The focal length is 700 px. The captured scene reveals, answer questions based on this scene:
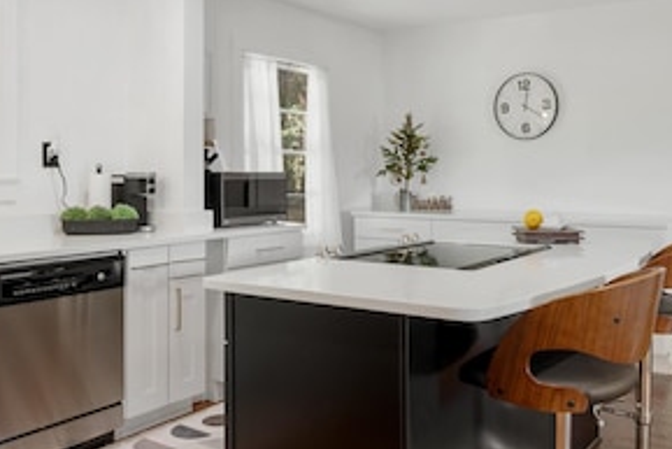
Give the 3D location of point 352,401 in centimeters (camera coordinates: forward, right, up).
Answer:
(188, 5, -46)

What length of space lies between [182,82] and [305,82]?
1653mm

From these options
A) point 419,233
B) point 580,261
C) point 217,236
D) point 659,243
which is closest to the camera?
point 580,261

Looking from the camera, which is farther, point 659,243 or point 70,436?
point 659,243

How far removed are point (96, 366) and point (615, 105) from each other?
3805mm

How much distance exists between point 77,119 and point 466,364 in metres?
2.71

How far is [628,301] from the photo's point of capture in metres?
1.68

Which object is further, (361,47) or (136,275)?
(361,47)

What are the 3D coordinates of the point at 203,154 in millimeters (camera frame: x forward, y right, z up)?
(4012, -733, 404)

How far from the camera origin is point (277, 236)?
4136mm

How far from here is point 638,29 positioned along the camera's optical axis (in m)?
4.78

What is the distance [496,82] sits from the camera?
5488 millimetres

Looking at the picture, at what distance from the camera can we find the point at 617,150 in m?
4.93

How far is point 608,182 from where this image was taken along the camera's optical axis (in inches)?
197

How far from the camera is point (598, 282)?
207 centimetres

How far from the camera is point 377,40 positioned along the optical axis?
19.7ft

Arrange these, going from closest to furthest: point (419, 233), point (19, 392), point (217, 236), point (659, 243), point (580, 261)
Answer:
point (580, 261) → point (19, 392) → point (217, 236) → point (659, 243) → point (419, 233)

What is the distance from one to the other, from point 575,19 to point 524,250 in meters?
3.02

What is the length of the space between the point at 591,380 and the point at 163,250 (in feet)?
7.44

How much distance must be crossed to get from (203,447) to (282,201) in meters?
1.61

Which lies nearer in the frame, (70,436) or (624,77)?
(70,436)

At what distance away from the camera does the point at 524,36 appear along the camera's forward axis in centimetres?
531

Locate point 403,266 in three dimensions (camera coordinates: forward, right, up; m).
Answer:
(2.31, 0.23, -0.13)
